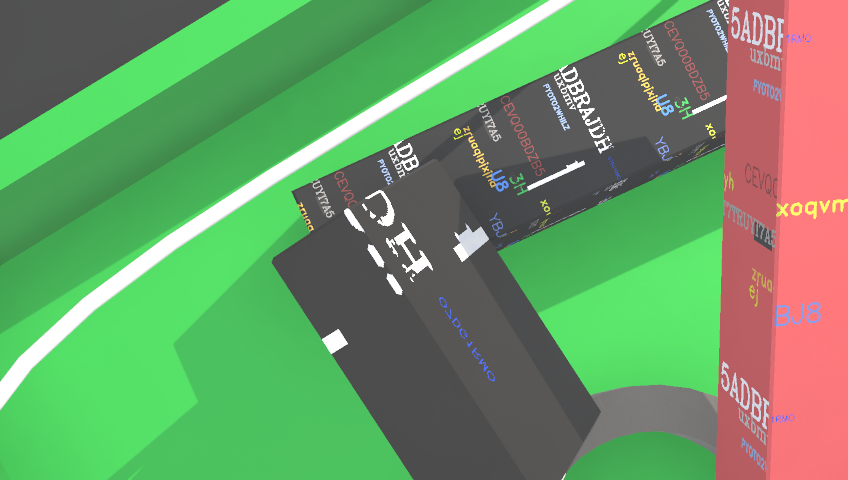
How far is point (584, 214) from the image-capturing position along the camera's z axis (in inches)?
18.06

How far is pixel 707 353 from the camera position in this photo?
453mm

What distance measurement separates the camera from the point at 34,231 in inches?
17.48

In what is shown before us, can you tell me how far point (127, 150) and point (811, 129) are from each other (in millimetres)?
207

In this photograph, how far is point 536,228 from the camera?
44.0cm

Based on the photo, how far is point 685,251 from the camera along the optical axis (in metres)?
0.46

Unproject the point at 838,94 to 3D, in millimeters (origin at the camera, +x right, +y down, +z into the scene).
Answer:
(102, -36, 334)

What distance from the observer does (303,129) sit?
463mm

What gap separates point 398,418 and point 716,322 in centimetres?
14.9

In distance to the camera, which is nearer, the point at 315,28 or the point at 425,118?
the point at 315,28

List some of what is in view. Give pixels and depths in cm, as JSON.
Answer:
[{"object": "box", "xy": [439, 336], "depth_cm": 34.3}]

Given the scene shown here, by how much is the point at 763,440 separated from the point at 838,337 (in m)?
0.03

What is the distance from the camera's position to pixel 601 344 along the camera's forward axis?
45.3 centimetres

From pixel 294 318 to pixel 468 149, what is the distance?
3.44 inches

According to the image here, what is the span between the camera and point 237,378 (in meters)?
0.45

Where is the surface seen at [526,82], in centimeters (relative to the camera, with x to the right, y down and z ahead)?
(3.5, -5.4, 46.4)

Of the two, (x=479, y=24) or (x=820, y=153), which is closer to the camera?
(x=820, y=153)

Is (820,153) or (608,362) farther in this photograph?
(608,362)
